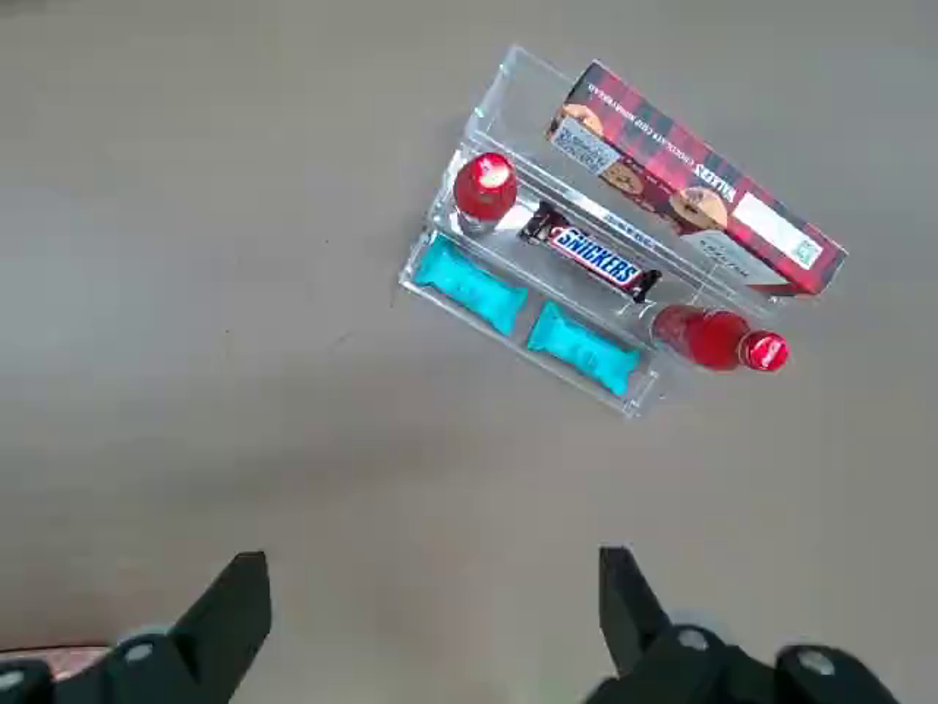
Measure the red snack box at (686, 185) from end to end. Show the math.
Physical span ≈ 23.6 cm
Endpoints: (567, 97), (824, 286)
Span in the image = sqrt((824 - 567)^2 + (286 - 97)^2) = 319 px
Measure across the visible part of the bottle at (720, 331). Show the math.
Physical span ≈ 4.9 cm
Endpoints: (715, 370), (723, 310)
Span in the image = sqrt((723 - 715)^2 + (370 - 310)^2) = 61 px
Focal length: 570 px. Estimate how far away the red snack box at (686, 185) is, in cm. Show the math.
Distance from the camera = focal length * physical span / span in the image = 570 * 23.6 / 319 = 42.2 cm
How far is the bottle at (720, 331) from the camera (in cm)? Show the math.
Distance from the camera = focal length * physical span / span in the image = 570 * 4.9 / 61 = 45.8 cm
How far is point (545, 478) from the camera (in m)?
0.680
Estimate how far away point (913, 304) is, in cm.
65.9
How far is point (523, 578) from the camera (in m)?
0.697
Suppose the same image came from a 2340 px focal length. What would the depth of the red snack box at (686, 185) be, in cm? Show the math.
Distance from the camera = focal length * physical span / span in the image = 2340 * 23.6 / 319 = 173.1 cm
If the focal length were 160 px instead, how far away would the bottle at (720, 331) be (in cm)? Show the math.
Distance from the camera = focal length * physical span / span in the image = 160 * 4.9 / 61 = 12.9 cm
